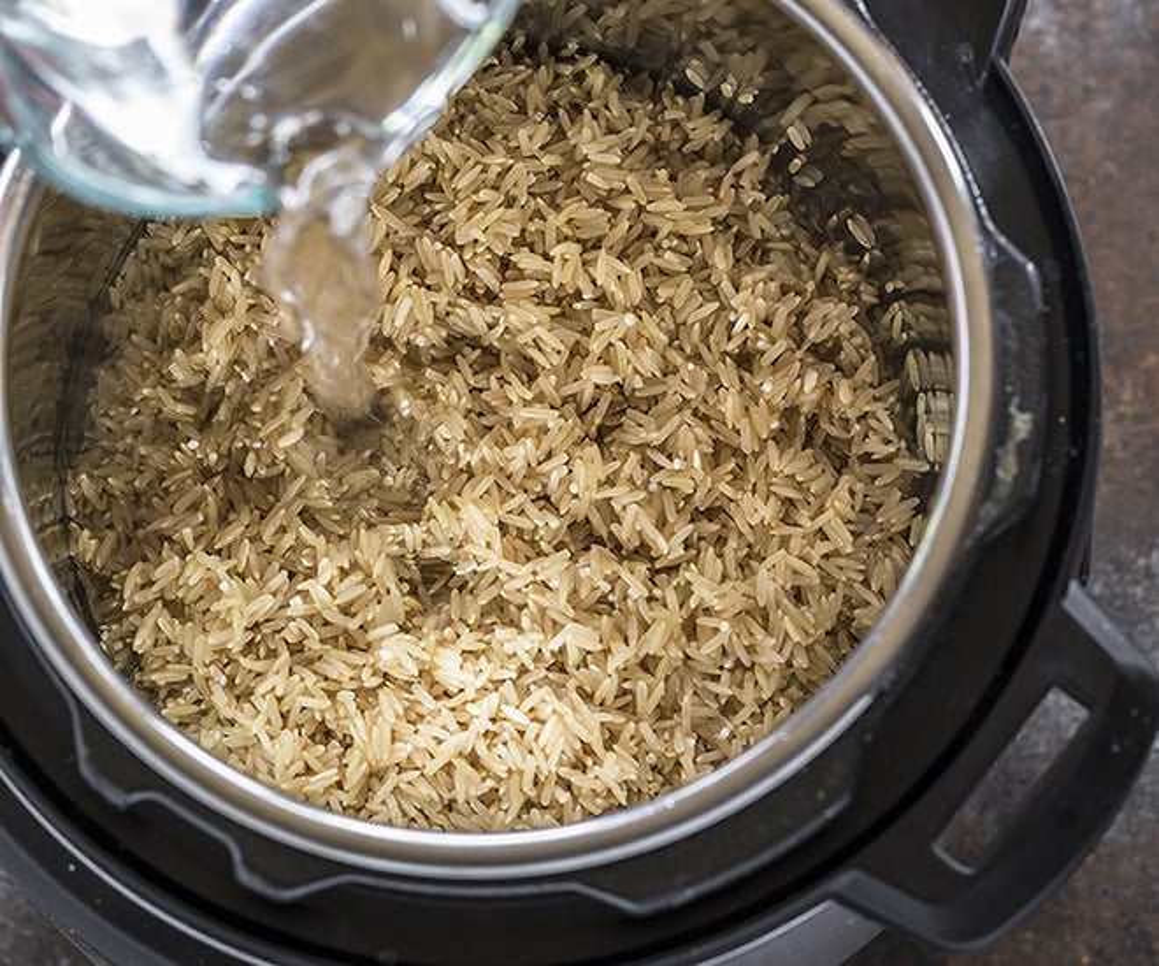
Using depth, how far is the pile of rice at <504, 468> from the surface at <397, 222>? I need it in cm. Roughly is fine. Digits only.
7
need distance the surface at <499, 706> to the surface at <504, 566>
I need it in cm. Roughly is fine. Digits only.
3
In this picture, how far from the camera is the pile of rice? I need it in cm. Roughly is fine. Digits only.
63
What's the distance from my viewpoint to the surface at <499, 706>? I need it in cm. Roughly is fine. Digits only.
61
40 centimetres — is the surface at <1066, 675> closer than that to the camera? (Y/N)
N
